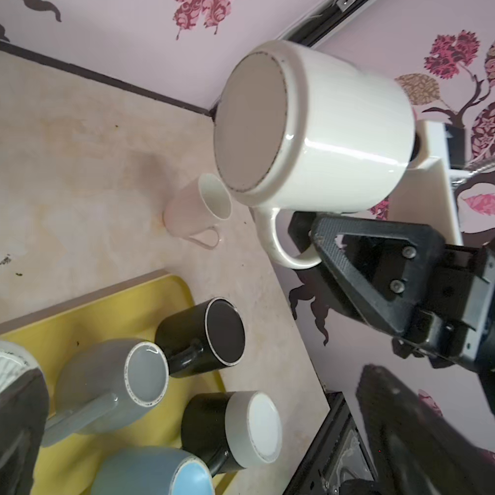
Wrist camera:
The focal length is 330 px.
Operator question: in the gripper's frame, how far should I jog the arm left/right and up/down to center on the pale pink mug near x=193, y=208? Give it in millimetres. Left: 12 millimetres; down: 150 millimetres
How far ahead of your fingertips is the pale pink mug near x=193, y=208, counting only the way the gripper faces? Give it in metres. 0.395 metres
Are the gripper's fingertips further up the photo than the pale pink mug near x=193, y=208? No
